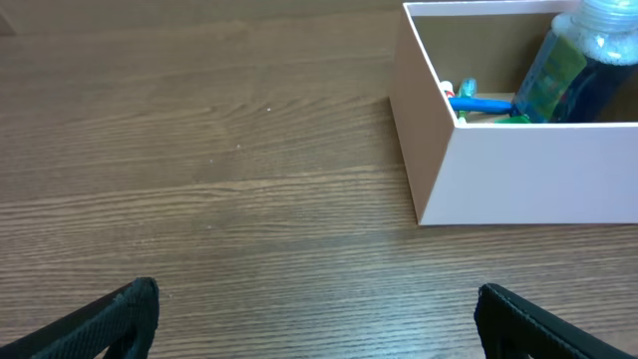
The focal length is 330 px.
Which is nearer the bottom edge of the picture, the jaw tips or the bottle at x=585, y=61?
The jaw tips.

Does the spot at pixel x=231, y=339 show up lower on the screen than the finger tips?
Yes.

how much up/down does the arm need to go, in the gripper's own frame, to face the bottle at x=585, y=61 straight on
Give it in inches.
Up by 1.8 inches.

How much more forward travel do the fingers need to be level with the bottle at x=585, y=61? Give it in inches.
About 7.9 inches.

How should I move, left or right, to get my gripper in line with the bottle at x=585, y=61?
Right.

